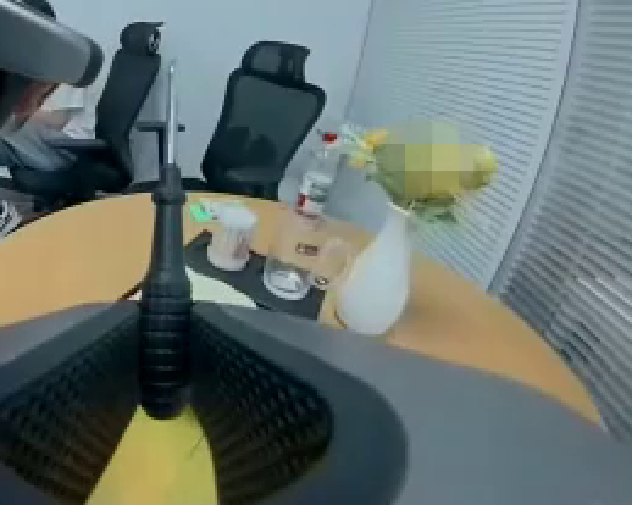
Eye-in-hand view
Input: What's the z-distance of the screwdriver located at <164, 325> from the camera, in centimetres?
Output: 10.8 cm.
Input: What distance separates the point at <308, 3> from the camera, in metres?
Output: 1.611 m.
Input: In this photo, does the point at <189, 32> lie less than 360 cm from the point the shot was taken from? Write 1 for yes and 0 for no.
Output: 1
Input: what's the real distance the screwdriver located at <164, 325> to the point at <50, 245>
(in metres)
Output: 0.542 m.
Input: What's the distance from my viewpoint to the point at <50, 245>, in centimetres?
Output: 50.1 cm.
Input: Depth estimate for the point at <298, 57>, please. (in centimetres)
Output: 138.8 cm.
